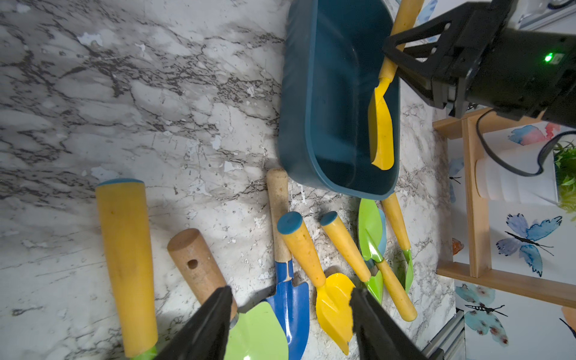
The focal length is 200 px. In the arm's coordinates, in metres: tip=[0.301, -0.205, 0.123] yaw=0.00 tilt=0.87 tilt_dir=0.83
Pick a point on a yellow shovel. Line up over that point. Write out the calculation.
Yellow shovel: pixel (379, 113)
Going straight down, the gripper lands at: (212, 257)
Gap right in the picture ~ 0.155 m
Gap up in the picture ~ 0.143 m
Picture right, in the arm's axes = (cos(yaw), sin(yaw)) = (cos(0.00), sin(0.00)) = (1.000, 0.000)
Picture up, in the arm's axes = (-sin(yaw), cos(yaw)) = (0.000, 1.000)
Move = gap right * picture right + gap up * picture up = 0.155 * (1.000, 0.000) + 0.143 * (0.000, 1.000) = (0.155, 0.143) m
Target = tip + move = (0.301, -0.205) + (0.155, 0.143) = (0.456, -0.062) m
Length of the move = sqrt(0.155**2 + 0.143**2) = 0.211 m
Already lined up (within 0.02 m)? 0.211 >= 0.02, so no
